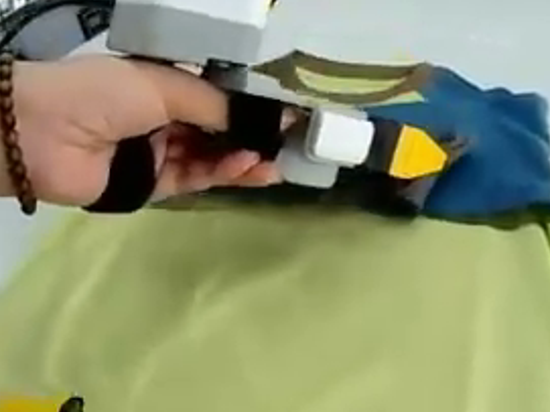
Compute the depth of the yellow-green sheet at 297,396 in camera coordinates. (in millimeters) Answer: 170 mm
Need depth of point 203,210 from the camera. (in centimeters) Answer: 27.5 cm
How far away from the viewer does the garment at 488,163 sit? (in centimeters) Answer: 24.8 cm
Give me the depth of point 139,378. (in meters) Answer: 0.190 m
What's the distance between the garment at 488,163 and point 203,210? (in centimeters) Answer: 18.5 cm
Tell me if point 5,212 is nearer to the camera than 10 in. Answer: no
